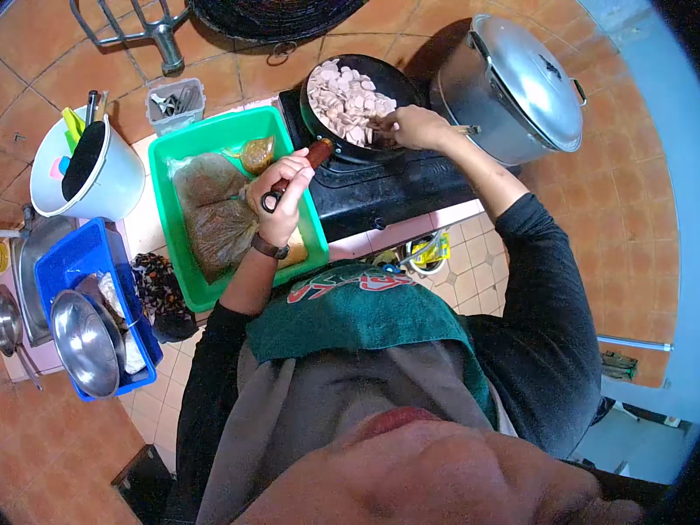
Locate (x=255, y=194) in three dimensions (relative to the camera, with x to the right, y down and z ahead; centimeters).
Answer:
(-11.8, -8.7, 31.7)

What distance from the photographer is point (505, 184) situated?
319 mm

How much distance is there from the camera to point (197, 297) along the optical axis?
0.47 metres

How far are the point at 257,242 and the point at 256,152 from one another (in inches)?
12.36

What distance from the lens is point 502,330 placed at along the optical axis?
10.26 inches

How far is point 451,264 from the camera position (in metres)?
1.79

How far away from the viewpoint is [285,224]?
33.1cm

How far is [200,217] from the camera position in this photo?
513mm

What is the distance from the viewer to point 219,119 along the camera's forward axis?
0.48 metres

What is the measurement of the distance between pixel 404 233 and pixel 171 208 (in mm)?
578

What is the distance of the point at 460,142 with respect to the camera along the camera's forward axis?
0.33m

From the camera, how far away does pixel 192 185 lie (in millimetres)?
486

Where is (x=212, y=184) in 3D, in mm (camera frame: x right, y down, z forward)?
(-297, -172, 514)

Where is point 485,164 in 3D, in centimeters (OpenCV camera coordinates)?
(19.1, -13.4, 32.1)
